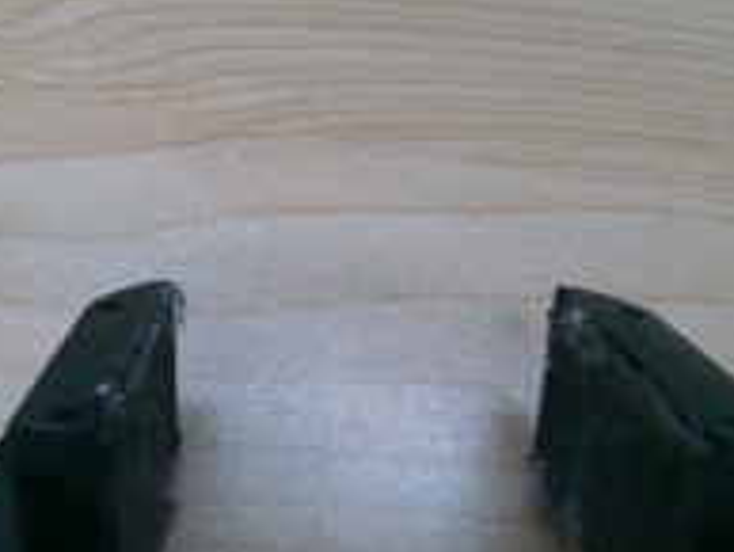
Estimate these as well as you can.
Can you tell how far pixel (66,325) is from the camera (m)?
0.115
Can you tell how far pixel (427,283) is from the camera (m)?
0.125
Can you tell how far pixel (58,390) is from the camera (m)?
0.072
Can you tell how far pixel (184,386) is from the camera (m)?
0.113
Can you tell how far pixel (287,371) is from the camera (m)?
0.116
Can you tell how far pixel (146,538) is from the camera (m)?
0.078
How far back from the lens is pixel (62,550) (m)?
0.068
